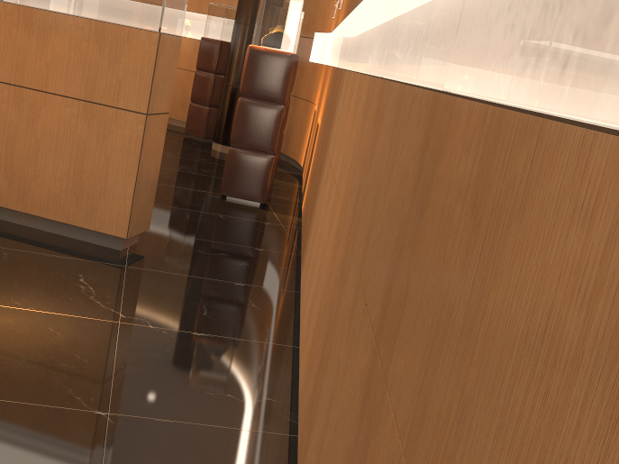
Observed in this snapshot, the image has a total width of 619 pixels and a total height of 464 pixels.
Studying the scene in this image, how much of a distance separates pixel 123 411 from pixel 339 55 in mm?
4014

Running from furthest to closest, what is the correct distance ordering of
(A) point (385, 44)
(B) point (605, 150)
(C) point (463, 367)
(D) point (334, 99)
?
(D) point (334, 99), (A) point (385, 44), (C) point (463, 367), (B) point (605, 150)

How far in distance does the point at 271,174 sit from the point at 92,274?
3316mm

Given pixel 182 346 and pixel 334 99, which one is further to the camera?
pixel 334 99

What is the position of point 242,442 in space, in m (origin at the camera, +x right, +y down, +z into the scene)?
(-0.26, 0.81, 3.07)

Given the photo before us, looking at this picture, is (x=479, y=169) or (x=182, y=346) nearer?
(x=479, y=169)

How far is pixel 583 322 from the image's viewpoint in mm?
647

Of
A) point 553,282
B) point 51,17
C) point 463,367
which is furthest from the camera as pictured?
point 51,17

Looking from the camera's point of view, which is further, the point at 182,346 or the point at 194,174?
the point at 194,174

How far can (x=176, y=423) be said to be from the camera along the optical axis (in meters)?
3.10

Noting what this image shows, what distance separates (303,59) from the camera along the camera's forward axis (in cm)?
1124

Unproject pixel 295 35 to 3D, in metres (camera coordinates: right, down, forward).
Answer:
(-0.13, -1.84, 7.49)

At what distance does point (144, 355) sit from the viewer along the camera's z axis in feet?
12.0

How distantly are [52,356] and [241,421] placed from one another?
0.90m

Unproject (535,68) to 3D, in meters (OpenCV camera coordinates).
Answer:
(0.26, -0.19, 0.94)

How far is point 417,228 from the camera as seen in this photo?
4.71ft

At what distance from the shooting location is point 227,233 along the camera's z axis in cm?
640

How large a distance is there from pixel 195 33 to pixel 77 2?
8.05 metres

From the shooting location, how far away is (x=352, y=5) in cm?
568

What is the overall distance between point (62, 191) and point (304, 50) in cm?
663

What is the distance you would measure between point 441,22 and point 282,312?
3.22m

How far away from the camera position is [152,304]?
4381 mm

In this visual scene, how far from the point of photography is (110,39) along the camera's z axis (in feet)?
16.3
